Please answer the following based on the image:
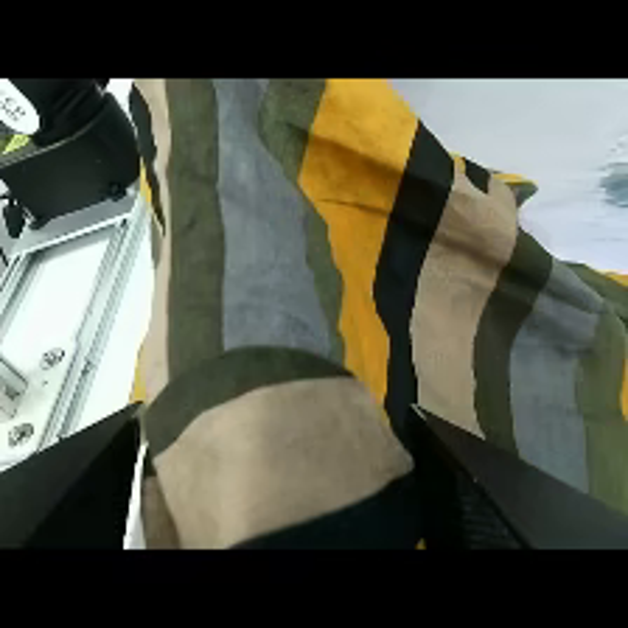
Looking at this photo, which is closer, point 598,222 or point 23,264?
point 598,222

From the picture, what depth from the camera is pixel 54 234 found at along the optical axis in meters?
0.666

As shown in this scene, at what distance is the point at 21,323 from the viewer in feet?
1.961

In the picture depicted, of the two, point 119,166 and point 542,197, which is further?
point 119,166

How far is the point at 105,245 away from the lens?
2.039 feet

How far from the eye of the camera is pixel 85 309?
56.2cm

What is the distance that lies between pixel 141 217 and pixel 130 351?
18.1 cm

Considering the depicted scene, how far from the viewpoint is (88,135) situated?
0.625 m

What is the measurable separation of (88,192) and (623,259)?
1.650 ft

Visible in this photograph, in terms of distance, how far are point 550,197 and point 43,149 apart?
45.8cm

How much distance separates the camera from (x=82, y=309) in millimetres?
566

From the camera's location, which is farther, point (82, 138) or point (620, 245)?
point (82, 138)

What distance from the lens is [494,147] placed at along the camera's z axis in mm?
447

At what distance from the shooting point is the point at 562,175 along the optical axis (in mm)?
400

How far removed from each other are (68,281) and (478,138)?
14.99 inches

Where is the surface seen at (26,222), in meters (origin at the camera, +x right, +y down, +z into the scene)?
(-0.262, -0.133, 0.689)

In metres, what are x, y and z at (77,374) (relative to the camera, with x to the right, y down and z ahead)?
(-0.154, 0.021, 0.507)

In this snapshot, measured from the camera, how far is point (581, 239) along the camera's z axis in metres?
0.361

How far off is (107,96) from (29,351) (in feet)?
0.857

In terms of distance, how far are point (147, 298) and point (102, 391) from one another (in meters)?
0.092

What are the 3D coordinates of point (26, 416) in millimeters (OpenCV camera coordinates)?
(-190, 53, 499)
